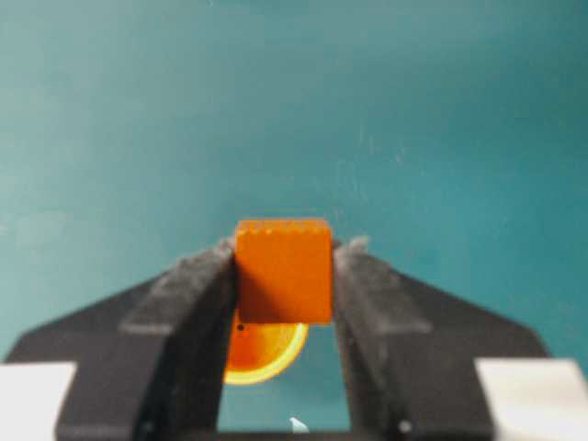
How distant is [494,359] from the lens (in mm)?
78

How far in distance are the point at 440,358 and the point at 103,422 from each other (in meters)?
0.042

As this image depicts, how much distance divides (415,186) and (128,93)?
6.67 inches

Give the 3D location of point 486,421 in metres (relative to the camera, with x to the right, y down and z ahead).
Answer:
(0.023, 0.022, 0.068)

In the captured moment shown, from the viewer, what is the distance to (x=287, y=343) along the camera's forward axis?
26.3cm

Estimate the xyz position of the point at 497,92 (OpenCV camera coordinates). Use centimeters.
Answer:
(12.2, -8.1, 35.3)

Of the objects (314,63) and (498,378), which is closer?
(498,378)

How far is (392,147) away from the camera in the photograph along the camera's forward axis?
34.0cm

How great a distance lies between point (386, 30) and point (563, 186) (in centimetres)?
13.8

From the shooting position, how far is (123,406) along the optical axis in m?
0.069

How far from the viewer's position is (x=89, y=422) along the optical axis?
6.7cm

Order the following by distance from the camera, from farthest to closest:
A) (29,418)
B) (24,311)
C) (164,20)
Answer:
(164,20)
(24,311)
(29,418)

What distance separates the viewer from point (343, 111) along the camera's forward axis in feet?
1.122

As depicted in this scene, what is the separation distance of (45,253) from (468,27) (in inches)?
10.82

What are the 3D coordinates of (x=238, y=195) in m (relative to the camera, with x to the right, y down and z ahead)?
(-0.028, -0.019, 0.326)

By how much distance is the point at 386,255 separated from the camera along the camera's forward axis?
32.6cm

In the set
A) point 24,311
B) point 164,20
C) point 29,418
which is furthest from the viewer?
point 164,20

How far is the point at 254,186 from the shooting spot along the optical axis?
12.92 inches

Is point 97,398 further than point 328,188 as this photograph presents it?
No

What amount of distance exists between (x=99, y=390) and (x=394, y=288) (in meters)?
0.053

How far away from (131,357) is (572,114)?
346 millimetres

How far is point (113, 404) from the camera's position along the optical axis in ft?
0.226
